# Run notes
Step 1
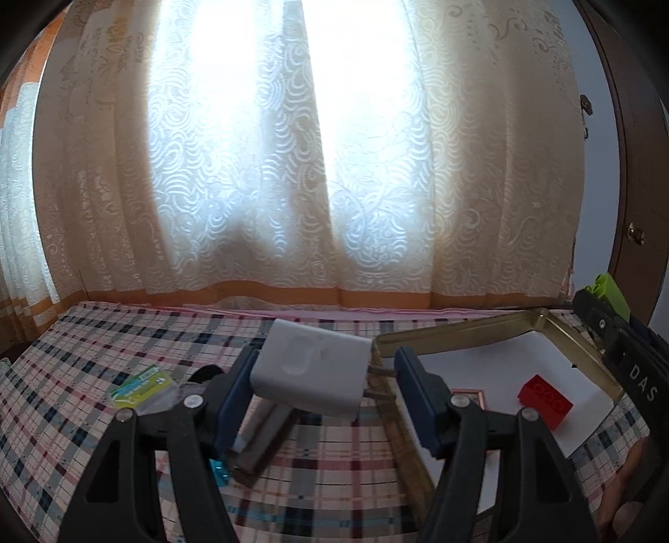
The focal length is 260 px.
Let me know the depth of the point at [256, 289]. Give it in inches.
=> 16.2 inches
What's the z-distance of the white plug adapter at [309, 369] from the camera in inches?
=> 3.9 inches
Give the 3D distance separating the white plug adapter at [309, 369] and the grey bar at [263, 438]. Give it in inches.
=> 4.7 inches
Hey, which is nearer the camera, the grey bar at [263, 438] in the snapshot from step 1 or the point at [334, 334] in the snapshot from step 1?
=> The point at [334, 334] in the snapshot from step 1
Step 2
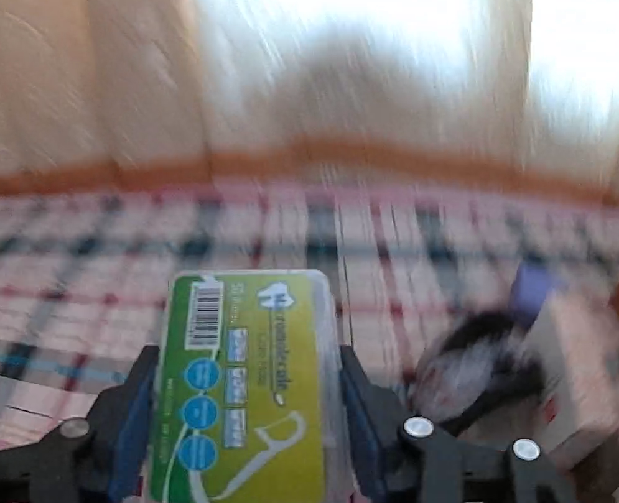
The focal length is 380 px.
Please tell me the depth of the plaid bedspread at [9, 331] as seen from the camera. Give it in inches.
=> 6.8 inches
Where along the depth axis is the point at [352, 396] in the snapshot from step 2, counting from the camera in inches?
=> 3.6 inches
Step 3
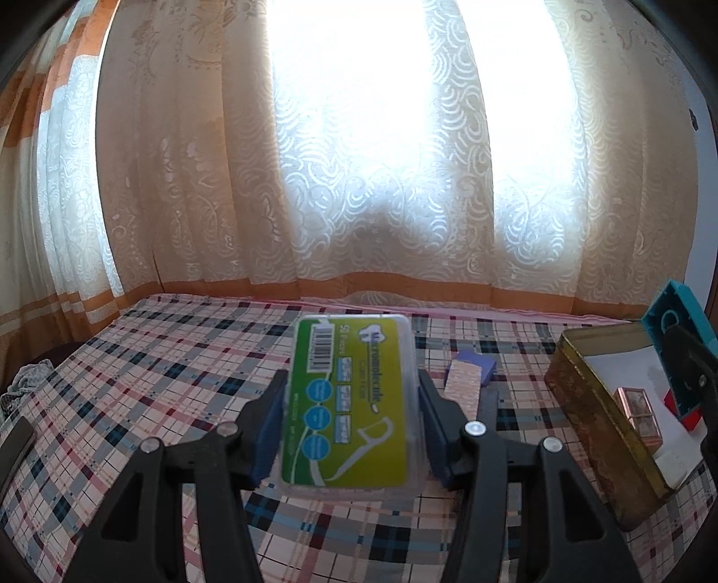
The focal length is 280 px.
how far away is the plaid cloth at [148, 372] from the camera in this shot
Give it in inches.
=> 10.0 inches
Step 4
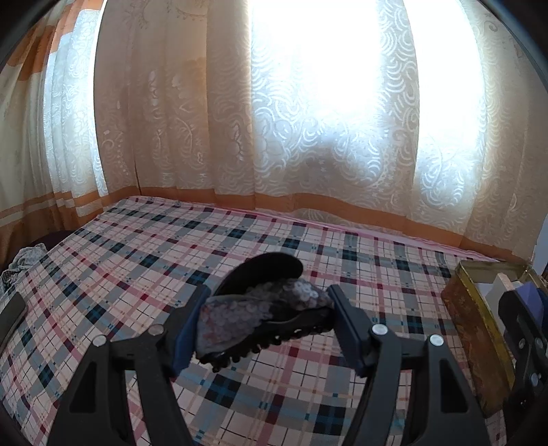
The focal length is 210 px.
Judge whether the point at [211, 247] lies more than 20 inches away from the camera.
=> No
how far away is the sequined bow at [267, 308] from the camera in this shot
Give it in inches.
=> 3.5 inches
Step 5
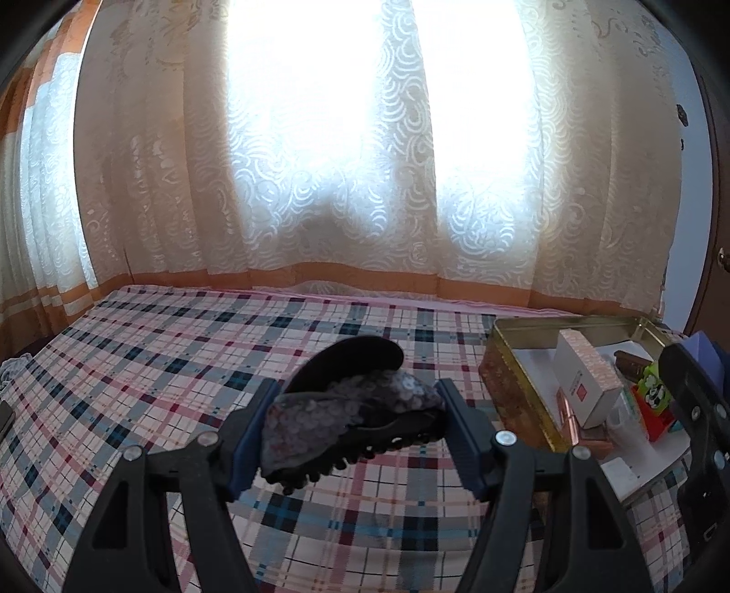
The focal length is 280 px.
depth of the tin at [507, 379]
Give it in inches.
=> 7.6 inches
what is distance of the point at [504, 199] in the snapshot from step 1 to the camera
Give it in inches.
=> 11.6 inches
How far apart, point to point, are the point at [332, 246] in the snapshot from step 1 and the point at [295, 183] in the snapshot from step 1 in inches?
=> 4.0 inches
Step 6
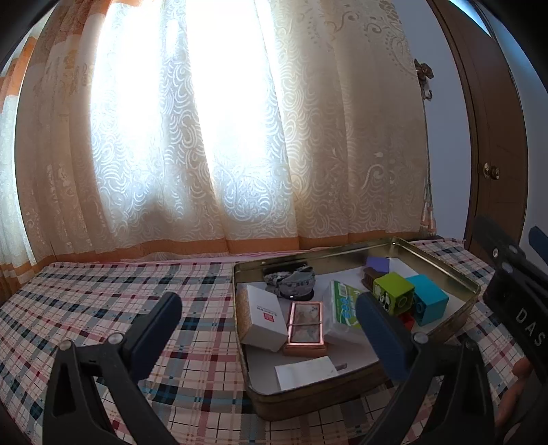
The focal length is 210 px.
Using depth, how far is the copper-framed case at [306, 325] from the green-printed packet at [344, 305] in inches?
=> 1.8 inches
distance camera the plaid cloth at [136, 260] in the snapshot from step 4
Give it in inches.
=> 9.9 inches
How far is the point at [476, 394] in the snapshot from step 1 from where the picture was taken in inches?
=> 7.9 inches
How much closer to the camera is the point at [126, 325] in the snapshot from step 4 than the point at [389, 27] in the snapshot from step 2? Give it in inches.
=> 3.8 inches
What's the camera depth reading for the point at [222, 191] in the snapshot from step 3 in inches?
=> 13.7 inches
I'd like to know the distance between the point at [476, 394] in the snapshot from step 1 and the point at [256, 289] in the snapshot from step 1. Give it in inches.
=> 13.8 inches
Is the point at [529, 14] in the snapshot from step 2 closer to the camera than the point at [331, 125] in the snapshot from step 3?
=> Yes
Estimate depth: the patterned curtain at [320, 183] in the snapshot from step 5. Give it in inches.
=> 14.1 inches
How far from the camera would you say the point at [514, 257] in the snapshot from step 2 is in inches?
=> 10.4 inches
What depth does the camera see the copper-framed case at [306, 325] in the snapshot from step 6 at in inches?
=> 7.9 inches
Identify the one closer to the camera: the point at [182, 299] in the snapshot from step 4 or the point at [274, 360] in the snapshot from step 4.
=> The point at [274, 360] in the snapshot from step 4
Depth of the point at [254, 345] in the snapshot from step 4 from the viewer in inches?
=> 3.4 inches
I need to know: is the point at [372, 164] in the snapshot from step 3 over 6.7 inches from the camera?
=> Yes
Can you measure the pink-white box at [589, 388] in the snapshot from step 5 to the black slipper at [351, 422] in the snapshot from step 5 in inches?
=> 7.1 inches
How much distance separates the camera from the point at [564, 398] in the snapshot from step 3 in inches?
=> 7.2 inches
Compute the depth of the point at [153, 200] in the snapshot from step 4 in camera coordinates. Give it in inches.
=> 16.8 inches
